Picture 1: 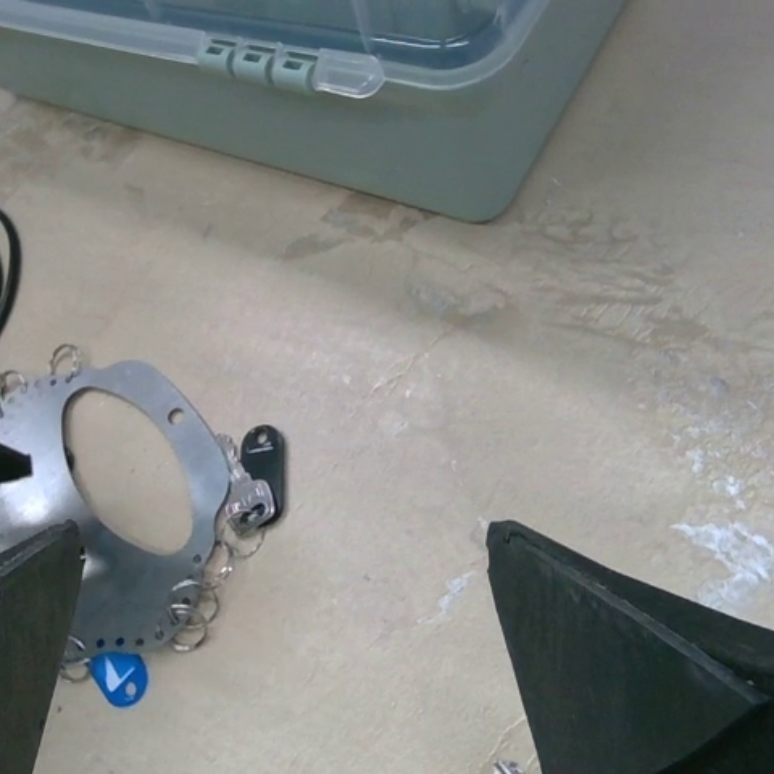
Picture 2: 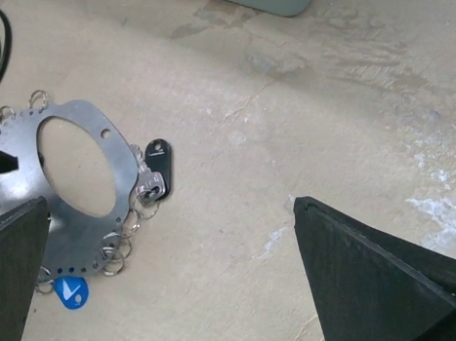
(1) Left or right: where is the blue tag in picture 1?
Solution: Left
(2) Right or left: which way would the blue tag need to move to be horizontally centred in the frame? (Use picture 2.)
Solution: Right
